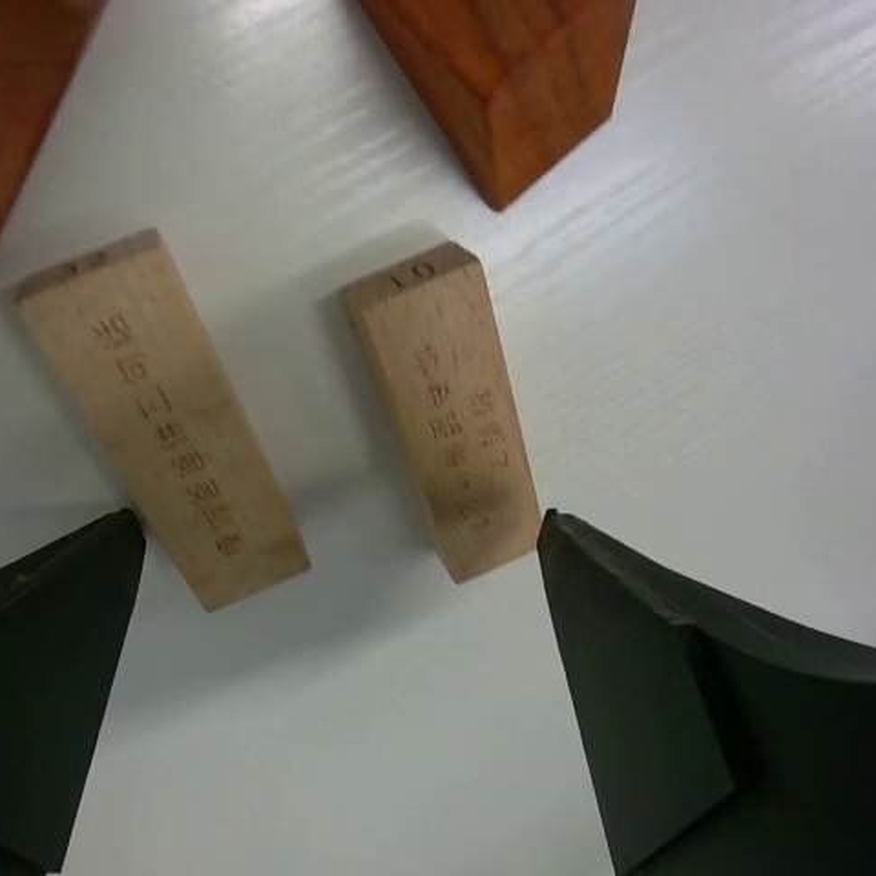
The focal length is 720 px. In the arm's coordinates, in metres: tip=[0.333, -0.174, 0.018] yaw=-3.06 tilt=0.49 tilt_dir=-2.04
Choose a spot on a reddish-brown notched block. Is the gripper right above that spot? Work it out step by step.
Reddish-brown notched block: pixel (517, 77)
Going straight down, the gripper lands at: (322, 496)
Offset right in the image ≈ 0.026 m
Offset up in the image ≈ 0.083 m
Image right, in the arm's axes = (cos(yaw), sin(yaw)) = (cos(-3.06), sin(-3.06)) = (-0.997, -0.082)
Image up, in the arm's axes = (-sin(yaw), cos(yaw)) = (0.082, -0.997)
Move = offset right × image right + offset up × image up = 0.026 × (-0.997, -0.082) + 0.083 × (0.082, -0.997) = (-0.019, -0.085) m
Target = tip + move = (0.333, -0.174) + (-0.019, -0.085) = (0.314, -0.259) m
Length of the move = √((-0.019)² + (-0.085)²) = 0.087 m
Lined up (within 0.02 m)? 0.087 ≥ 0.02, so no
